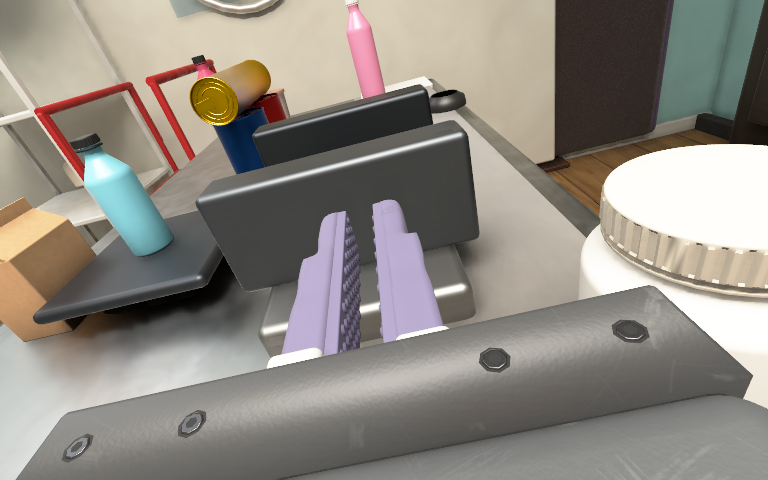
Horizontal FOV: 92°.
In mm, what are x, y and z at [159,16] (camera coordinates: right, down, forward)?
(-972, -968, 1612)

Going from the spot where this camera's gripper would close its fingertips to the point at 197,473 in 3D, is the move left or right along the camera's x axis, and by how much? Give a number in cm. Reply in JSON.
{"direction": "left", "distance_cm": 1.9}

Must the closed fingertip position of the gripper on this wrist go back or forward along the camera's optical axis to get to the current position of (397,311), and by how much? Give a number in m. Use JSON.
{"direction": "back", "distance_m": 0.062}

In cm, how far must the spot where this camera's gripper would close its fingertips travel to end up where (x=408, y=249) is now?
4.4

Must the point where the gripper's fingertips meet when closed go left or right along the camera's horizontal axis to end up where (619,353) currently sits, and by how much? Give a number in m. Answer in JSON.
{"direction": "right", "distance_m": 0.042}

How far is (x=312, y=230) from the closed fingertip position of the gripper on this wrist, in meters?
0.136

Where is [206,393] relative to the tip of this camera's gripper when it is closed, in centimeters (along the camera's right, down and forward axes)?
(-2.4, 3.2, -8.6)

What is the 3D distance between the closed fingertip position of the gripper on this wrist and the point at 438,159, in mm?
125

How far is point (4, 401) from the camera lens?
0.331 meters

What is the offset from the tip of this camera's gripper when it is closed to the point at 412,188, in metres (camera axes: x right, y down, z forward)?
(0.028, -0.032, 0.115)

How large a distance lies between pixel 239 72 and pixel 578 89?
188.0 centimetres

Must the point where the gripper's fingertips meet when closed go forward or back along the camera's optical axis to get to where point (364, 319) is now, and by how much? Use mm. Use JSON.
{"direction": "forward", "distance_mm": 110}

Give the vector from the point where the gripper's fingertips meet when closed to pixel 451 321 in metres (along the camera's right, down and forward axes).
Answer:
(0.056, 0.064, 0.116)

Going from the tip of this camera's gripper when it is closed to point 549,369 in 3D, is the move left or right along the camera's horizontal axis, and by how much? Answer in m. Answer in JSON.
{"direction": "right", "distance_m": 0.032}

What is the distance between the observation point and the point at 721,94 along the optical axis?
1.981 m

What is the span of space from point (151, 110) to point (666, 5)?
8.151 feet

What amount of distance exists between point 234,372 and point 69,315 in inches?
7.76

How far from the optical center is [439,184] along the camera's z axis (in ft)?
0.877

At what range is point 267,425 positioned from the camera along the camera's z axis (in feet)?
0.190

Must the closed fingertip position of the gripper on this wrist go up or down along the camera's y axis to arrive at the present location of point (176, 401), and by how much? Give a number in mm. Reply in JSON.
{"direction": "down", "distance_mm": 34}
